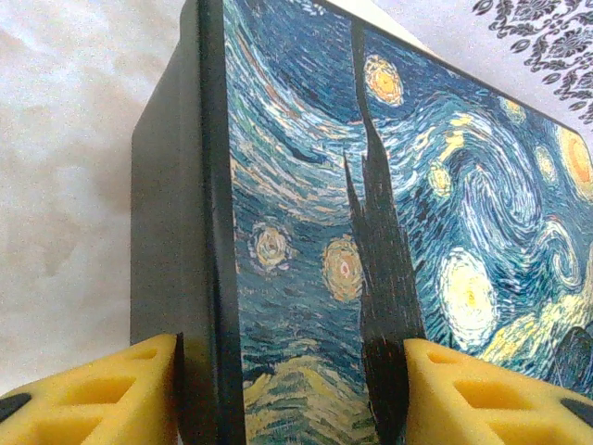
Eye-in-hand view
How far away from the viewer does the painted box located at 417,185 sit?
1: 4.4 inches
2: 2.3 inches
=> 1
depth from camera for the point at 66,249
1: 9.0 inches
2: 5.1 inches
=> 2
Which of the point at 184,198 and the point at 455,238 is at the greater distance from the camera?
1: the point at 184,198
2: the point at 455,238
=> 2
